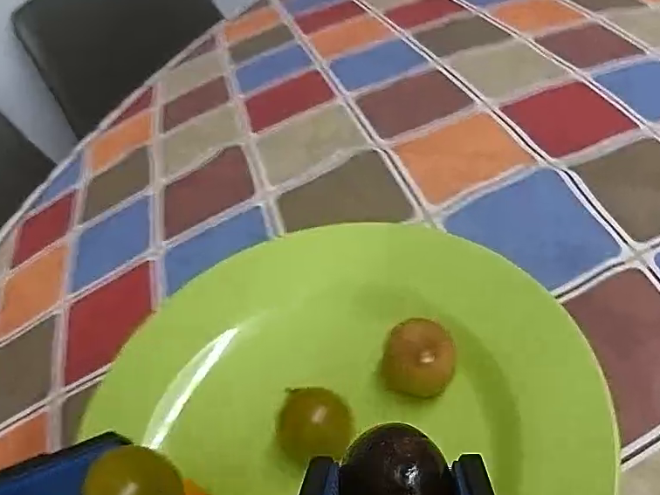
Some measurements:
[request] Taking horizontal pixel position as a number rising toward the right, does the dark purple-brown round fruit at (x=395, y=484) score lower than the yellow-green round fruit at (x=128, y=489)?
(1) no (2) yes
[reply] (1)
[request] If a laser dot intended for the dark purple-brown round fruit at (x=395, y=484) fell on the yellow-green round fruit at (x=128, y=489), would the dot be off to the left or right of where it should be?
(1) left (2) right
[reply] (1)
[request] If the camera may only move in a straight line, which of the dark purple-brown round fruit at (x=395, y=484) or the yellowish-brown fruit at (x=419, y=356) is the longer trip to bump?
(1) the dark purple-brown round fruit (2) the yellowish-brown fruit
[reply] (2)
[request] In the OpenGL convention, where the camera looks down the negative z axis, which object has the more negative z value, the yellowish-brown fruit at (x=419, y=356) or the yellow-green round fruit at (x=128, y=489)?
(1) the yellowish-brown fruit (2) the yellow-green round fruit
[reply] (1)
